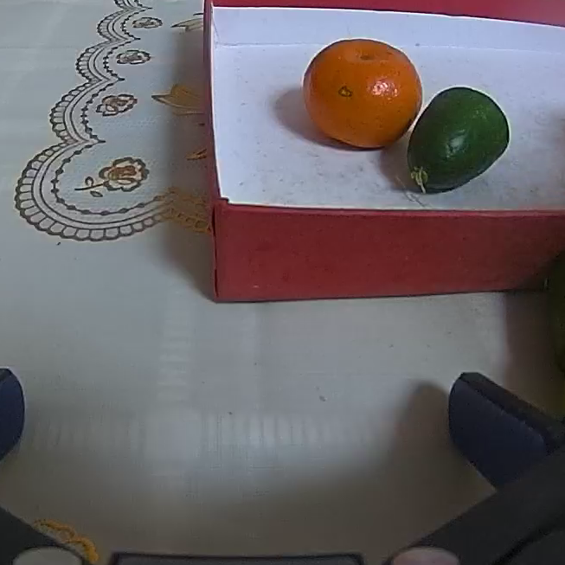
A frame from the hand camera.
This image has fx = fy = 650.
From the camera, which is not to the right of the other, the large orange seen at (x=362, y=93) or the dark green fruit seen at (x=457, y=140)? the large orange
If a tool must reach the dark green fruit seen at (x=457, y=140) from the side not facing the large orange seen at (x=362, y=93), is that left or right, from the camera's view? right
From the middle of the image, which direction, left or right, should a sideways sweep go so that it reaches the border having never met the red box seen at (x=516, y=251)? left
